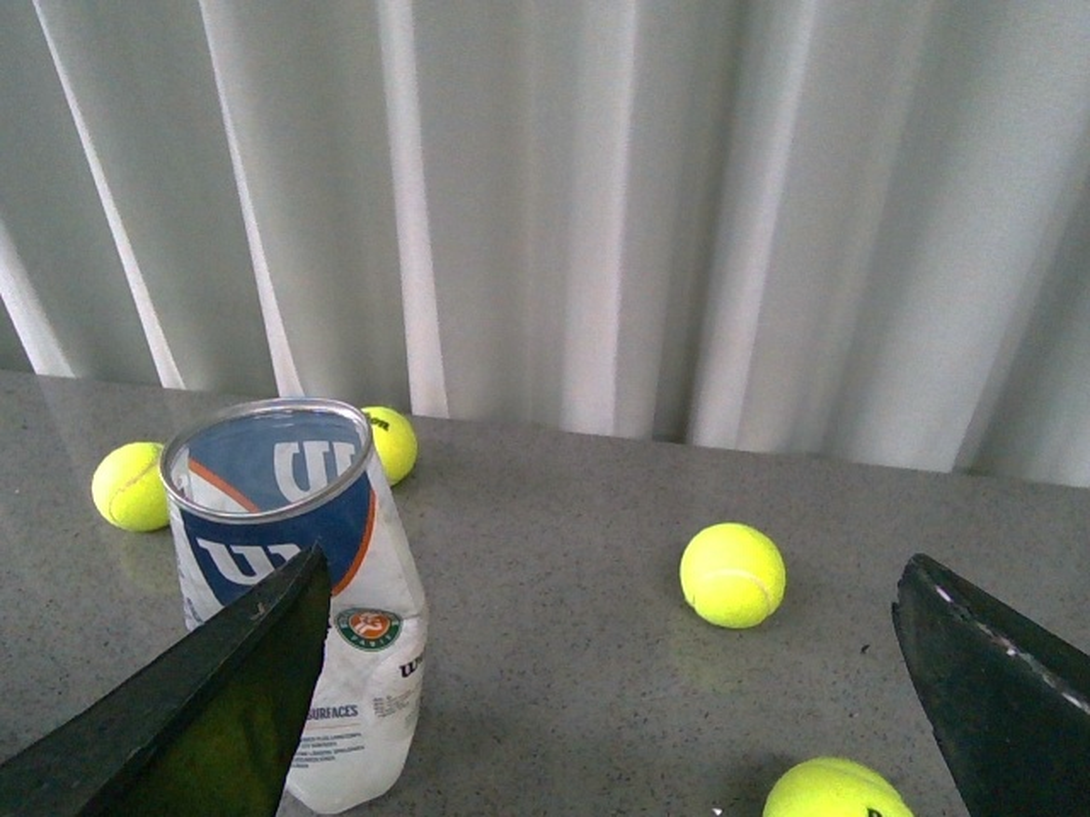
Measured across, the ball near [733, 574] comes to 6.9 centimeters.
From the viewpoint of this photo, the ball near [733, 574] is 42.4 centimeters away.
